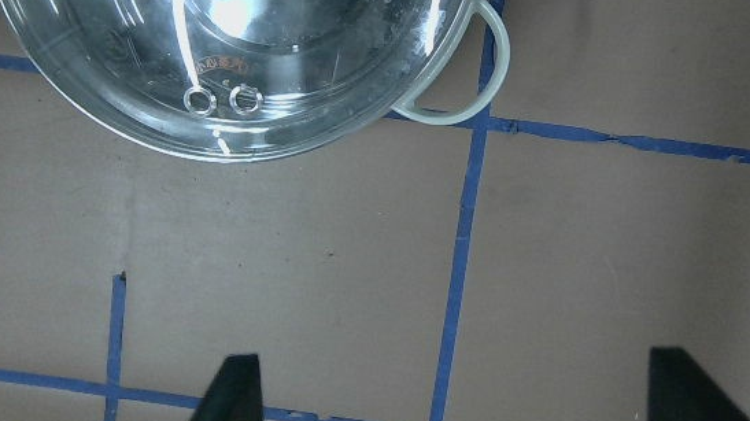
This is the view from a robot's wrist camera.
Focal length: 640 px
The arm's lateral step to align the jaws with the lid is 110 mm to the left.
The remaining forward travel before the fingers are even with the lid is 236 mm.
